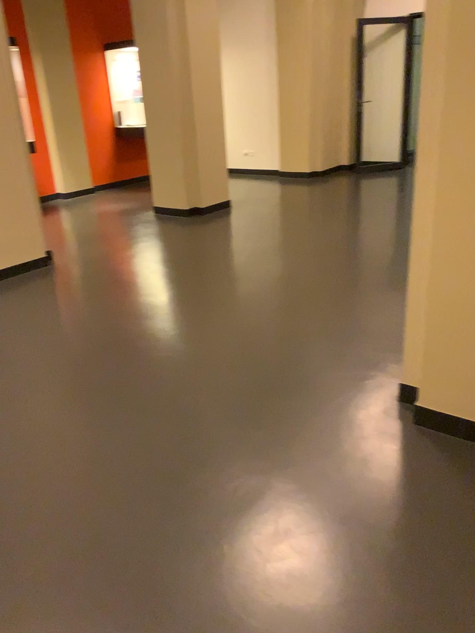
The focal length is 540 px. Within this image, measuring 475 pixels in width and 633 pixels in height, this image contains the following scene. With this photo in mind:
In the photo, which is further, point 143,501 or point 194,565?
point 143,501

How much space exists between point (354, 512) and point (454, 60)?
157 centimetres

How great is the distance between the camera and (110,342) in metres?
3.27

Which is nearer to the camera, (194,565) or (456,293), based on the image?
(194,565)

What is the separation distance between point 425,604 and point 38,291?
3529mm

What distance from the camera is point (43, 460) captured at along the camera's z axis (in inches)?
88.5

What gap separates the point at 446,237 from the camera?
6.46 feet

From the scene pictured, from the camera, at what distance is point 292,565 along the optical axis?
5.56 ft

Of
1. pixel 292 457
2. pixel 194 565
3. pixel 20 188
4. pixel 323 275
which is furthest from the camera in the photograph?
pixel 20 188

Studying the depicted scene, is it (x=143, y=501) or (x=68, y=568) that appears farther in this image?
(x=143, y=501)

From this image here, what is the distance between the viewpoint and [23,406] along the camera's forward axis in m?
2.66

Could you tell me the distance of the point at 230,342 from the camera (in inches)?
126

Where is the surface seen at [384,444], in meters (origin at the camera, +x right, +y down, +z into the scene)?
(0.60, 0.52, 2.21)

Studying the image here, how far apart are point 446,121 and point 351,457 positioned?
1290 millimetres

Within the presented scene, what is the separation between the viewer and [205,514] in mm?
1912

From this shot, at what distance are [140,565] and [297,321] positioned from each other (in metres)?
1.95

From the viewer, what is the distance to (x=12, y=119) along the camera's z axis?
14.4 ft

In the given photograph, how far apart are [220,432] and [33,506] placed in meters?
0.79

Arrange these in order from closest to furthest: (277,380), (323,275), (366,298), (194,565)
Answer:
1. (194,565)
2. (277,380)
3. (366,298)
4. (323,275)

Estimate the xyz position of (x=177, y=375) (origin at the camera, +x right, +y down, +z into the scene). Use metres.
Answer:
(-0.32, 0.31, 2.86)

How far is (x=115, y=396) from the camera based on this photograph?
269cm

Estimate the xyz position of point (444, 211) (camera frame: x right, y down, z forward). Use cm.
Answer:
(74, -38, 195)

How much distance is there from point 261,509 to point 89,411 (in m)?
1.04
